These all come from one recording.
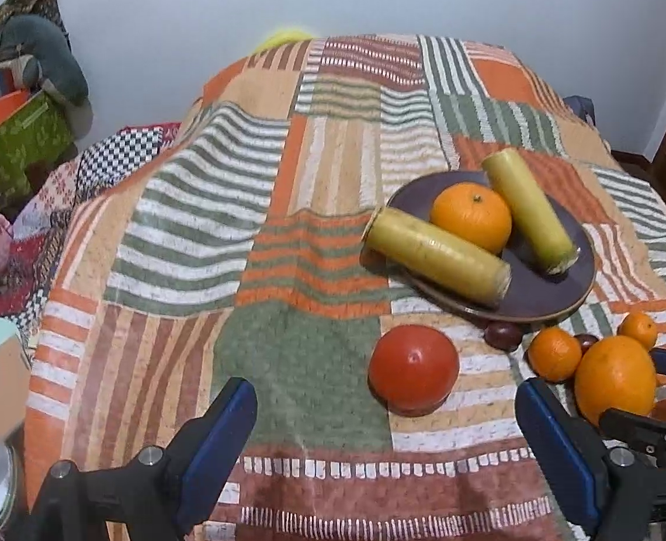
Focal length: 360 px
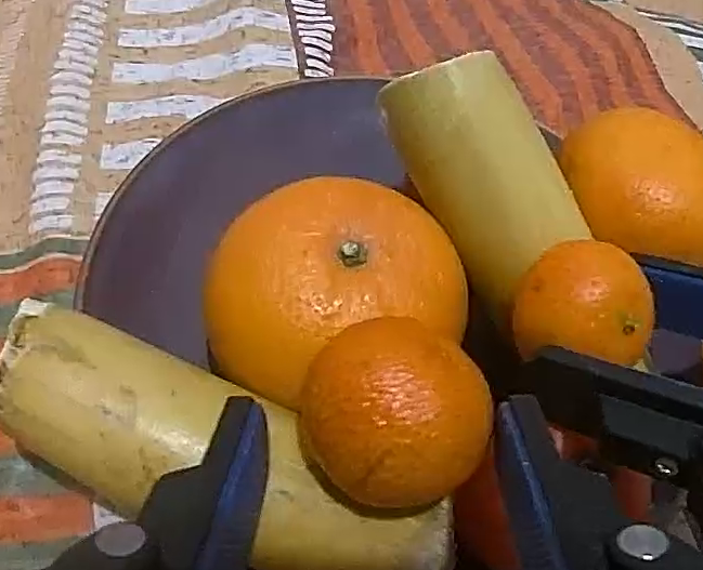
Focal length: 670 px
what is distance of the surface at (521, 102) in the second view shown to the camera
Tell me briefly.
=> Close to 16.9 centimetres.
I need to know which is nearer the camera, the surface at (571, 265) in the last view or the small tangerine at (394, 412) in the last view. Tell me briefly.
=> the small tangerine at (394, 412) in the last view
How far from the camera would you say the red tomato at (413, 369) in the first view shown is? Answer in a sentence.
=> I'd estimate 17.9 centimetres.
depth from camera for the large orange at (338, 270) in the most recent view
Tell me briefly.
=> 15.0 centimetres or so.
